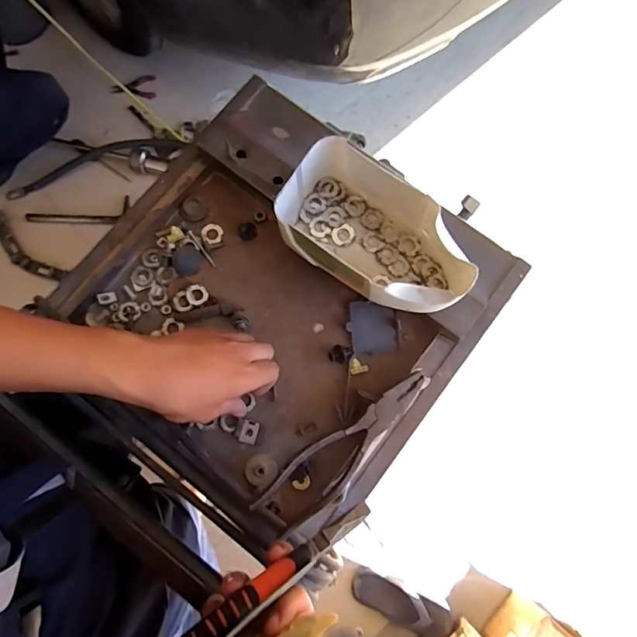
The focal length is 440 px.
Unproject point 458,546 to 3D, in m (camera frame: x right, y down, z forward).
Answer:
(0.425, 0.693, 1.328)

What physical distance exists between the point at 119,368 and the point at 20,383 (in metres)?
0.06

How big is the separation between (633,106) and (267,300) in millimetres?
2157

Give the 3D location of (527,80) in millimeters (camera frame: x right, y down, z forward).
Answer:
(805, -919, 1688)

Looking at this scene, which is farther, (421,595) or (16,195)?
(16,195)

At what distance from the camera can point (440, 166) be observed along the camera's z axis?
5.268ft

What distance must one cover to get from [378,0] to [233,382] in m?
1.23

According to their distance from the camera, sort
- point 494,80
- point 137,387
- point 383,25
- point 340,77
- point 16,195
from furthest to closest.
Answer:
point 494,80, point 16,195, point 383,25, point 340,77, point 137,387

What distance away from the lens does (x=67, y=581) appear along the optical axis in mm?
312

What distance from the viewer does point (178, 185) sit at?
483mm

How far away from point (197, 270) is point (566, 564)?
1.43 meters

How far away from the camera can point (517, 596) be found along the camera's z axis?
3.997 feet

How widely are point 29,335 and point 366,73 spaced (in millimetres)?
1072

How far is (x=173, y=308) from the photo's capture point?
1.474ft

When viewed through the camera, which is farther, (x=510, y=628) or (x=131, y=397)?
(x=510, y=628)

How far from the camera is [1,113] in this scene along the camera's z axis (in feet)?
3.69

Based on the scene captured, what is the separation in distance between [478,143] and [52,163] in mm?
1480

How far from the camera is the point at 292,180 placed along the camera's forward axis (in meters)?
0.37

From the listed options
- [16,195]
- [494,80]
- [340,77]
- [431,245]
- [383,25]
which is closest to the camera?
[431,245]

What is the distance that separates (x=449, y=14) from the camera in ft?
4.02

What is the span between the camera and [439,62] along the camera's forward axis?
1.56 meters

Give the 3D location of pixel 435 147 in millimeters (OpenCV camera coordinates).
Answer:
(424, -621, 1589)

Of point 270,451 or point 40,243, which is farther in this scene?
point 40,243
